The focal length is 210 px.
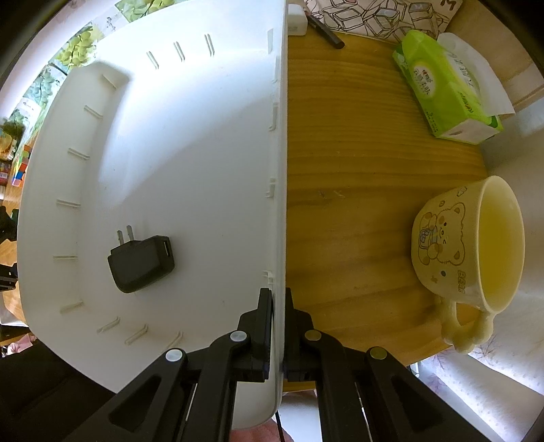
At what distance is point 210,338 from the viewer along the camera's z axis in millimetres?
147

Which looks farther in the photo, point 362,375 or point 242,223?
point 242,223

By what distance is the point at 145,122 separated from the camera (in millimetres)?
182

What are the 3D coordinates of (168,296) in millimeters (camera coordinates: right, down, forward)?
(-88, 62, 154)

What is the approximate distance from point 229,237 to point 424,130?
26.2cm

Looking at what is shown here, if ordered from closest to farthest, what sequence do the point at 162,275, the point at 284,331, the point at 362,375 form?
the point at 362,375 → the point at 284,331 → the point at 162,275

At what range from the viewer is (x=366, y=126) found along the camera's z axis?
19.7cm

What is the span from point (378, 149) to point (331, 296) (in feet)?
0.517

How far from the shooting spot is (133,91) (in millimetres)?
188

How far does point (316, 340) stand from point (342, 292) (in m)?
0.117

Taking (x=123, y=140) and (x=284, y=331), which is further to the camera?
(x=123, y=140)

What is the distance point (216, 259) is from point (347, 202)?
0.413 feet

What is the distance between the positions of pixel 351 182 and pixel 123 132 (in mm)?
257

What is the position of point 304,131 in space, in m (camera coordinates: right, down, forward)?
(0.032, -0.090, 0.197)

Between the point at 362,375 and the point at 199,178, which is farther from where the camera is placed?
the point at 199,178

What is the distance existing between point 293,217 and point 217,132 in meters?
0.102

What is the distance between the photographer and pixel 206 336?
0.482ft

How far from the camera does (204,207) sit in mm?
165

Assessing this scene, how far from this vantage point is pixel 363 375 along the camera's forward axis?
56mm

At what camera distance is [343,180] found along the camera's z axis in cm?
19.0

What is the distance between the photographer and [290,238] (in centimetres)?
18.4

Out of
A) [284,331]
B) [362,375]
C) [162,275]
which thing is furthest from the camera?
[162,275]

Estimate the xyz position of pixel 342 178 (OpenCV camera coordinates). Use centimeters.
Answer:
(6.6, -4.1, 19.0)
